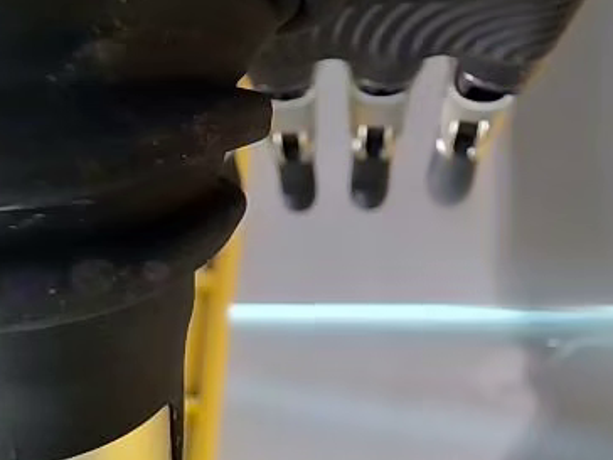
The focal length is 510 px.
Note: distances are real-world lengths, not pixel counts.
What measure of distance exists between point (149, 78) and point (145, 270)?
0.02 meters

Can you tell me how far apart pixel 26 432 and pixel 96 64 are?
5.3cm

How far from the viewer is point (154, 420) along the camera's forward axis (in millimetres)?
81

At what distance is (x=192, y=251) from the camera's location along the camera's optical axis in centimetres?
6.8

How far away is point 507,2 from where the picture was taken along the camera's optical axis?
9.1 centimetres

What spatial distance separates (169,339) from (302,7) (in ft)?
0.17

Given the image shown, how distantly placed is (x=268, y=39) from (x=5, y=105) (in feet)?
0.11

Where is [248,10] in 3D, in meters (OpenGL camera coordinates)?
(-0.007, 0.026, -0.061)

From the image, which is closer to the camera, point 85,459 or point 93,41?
point 93,41

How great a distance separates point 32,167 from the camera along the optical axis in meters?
0.05

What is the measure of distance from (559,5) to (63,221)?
9.0cm

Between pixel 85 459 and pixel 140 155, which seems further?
pixel 85 459

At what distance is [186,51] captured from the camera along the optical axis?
0.187ft

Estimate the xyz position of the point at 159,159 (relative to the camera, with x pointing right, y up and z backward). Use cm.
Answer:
(-1.6, 0.8, -5.7)

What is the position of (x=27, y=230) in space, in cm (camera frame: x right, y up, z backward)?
(-3.1, 0.0, -5.7)

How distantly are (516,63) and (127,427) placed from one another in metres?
0.10

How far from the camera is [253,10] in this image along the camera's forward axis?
0.06 meters

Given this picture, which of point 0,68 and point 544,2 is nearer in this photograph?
point 0,68

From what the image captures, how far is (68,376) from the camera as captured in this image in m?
0.07

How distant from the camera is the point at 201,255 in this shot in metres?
0.07

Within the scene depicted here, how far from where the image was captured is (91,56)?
0.164ft
